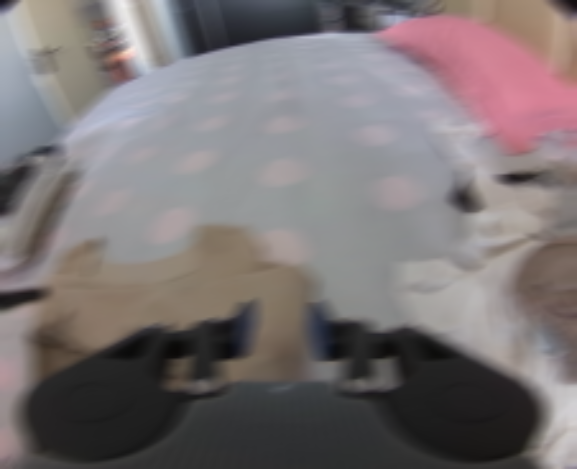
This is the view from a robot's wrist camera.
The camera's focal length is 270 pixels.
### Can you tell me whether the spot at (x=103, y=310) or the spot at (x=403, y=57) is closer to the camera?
spot at (x=103, y=310)

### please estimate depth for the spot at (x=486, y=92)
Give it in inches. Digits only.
16.6

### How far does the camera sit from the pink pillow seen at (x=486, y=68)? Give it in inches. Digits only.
16.2

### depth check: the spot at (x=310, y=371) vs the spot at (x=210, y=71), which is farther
spot at (x=210, y=71)

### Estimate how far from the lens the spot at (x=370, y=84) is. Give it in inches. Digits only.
22.9

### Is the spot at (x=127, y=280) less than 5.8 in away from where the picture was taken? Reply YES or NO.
NO

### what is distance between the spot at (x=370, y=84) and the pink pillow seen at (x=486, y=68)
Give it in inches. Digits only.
12.6

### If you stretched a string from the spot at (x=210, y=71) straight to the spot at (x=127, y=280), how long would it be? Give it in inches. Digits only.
33.3

